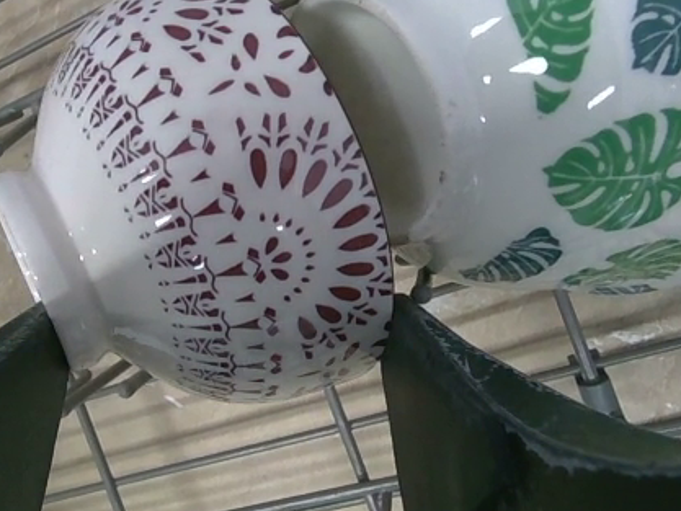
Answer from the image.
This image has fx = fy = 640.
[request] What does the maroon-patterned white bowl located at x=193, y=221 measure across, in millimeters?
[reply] about 70 millimeters
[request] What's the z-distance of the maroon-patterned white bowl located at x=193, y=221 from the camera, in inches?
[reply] about 5 inches
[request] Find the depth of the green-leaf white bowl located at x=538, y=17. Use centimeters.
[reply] about 10 centimeters
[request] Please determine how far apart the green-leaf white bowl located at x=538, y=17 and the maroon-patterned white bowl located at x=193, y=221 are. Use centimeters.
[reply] about 7 centimeters
